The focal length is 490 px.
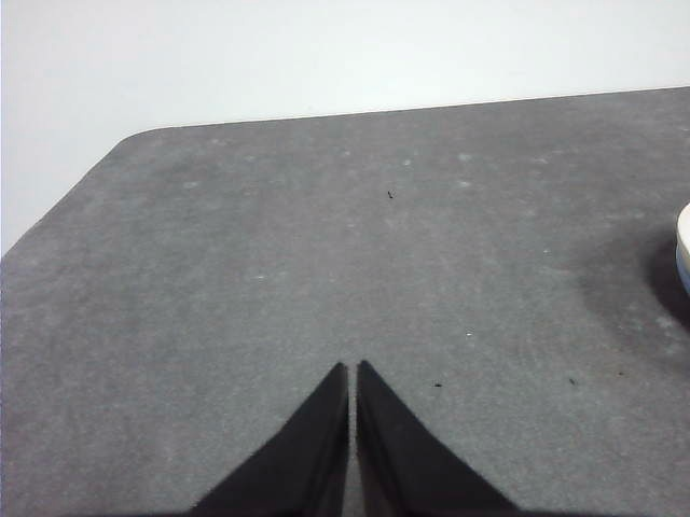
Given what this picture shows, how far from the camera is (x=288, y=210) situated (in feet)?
1.521

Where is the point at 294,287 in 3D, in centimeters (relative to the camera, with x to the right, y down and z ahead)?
(-4.3, 2.1, 35.9)

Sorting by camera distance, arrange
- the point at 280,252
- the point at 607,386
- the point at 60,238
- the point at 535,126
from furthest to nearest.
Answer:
the point at 535,126
the point at 60,238
the point at 280,252
the point at 607,386

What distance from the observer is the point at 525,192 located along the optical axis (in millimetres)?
466

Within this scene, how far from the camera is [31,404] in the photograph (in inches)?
10.96

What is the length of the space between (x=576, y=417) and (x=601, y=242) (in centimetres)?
18.1

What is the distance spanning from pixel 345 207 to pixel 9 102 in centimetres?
52.0

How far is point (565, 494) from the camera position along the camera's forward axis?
214 millimetres

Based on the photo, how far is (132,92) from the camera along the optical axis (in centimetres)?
66.7

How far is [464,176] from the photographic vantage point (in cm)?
50.6

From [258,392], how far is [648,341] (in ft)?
0.751

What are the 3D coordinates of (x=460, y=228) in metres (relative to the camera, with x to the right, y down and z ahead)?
(0.092, -0.026, 0.416)

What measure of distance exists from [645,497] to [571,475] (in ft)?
0.098

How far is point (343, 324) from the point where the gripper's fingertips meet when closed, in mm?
197

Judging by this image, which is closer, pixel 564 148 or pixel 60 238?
pixel 60 238

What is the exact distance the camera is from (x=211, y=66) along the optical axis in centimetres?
65.7

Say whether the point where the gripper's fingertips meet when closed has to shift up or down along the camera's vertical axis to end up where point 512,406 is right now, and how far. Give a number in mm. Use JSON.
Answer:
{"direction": "down", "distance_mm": 47}

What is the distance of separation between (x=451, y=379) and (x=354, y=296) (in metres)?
0.098

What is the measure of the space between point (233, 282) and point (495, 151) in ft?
1.124

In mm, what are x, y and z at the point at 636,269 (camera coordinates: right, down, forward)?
(201, 8, 350)

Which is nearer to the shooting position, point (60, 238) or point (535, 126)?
point (60, 238)

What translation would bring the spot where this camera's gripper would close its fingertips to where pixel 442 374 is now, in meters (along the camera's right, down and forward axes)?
(0.050, 0.036, 0.155)

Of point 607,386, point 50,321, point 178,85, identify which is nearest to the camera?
point 607,386

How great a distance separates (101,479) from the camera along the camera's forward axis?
23.5cm

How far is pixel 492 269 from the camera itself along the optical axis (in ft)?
1.187

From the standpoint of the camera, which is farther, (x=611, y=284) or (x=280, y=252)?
(x=280, y=252)

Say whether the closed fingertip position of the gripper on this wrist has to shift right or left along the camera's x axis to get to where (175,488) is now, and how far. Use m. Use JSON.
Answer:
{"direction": "left", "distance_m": 0.084}
